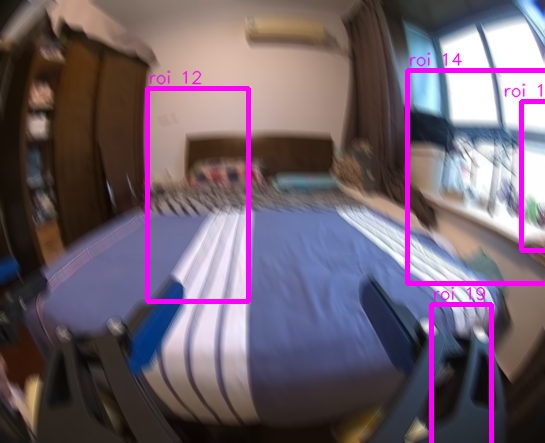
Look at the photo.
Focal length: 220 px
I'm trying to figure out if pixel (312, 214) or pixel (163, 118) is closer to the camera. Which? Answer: Looks like pixel (312, 214).
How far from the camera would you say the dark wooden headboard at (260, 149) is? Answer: The dark wooden headboard at (260, 149) sits about 2.1 metres away.
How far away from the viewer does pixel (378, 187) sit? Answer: Approximately 1.6 metres.
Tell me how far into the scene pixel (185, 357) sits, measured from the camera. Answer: The depth is 0.3 metres.
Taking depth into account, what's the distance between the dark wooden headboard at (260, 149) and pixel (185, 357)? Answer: Close to 2.0 metres.
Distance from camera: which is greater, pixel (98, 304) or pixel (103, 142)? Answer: Farther: pixel (103, 142)
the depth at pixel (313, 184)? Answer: The depth is 1.8 metres.
